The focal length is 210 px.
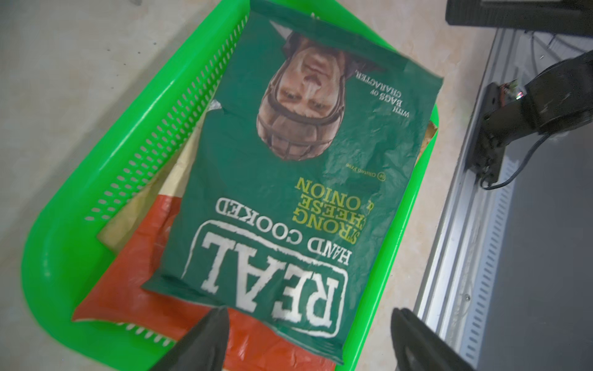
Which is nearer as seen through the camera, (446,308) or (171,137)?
(171,137)

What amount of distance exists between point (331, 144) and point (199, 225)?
124 millimetres

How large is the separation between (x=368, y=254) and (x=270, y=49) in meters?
0.191

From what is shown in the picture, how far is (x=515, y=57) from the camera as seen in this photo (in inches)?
18.22

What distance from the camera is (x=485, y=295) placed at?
13.67 inches

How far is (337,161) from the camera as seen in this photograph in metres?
0.178

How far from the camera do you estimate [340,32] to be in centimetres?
19.3

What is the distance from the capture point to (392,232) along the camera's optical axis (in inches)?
8.21

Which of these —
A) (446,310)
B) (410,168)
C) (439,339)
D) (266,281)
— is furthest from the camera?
(446,310)

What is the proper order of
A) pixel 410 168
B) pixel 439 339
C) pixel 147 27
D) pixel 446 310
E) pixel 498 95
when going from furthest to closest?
pixel 498 95 > pixel 446 310 > pixel 147 27 > pixel 410 168 > pixel 439 339

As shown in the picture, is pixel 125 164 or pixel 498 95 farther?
pixel 498 95

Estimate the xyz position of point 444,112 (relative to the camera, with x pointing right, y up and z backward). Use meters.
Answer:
(0.266, 0.146, -0.388)

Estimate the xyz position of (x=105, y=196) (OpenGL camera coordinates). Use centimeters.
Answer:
(-15.3, -0.1, -16.1)

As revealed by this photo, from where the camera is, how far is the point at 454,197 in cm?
36.6

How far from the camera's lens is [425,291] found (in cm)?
32.1

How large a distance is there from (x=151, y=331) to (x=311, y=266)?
5.12 inches

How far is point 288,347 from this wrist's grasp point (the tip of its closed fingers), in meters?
0.098

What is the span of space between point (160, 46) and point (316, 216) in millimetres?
297

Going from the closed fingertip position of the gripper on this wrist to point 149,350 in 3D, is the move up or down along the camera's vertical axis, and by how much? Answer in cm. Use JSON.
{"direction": "down", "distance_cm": 5.5}

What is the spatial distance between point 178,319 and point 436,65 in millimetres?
539

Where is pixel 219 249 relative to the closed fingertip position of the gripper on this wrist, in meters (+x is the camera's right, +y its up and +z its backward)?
(-0.063, 0.012, -0.061)

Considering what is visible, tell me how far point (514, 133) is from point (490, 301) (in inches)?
10.86

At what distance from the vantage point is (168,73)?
0.579ft

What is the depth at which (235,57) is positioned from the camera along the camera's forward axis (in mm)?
184

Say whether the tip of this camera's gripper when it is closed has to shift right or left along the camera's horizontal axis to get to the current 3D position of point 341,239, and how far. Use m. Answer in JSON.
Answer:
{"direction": "right", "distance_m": 0.032}

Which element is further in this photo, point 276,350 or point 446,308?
point 446,308

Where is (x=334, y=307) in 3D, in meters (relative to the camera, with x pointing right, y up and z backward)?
(0.025, -0.085, -0.167)
